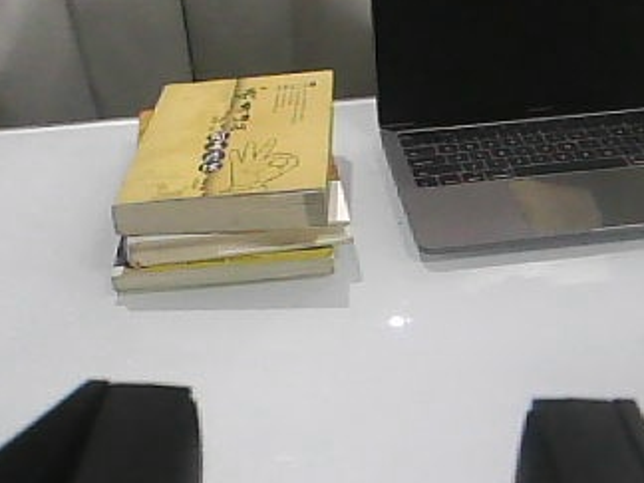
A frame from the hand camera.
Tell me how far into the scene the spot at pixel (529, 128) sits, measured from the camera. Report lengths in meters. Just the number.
0.849
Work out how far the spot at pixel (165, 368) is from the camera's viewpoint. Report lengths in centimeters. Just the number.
60.8
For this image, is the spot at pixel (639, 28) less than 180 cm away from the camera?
Yep
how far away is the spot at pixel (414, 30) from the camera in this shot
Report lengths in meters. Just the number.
0.835
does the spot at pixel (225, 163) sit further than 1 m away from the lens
Nope
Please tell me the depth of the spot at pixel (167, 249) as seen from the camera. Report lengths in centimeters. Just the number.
67.6
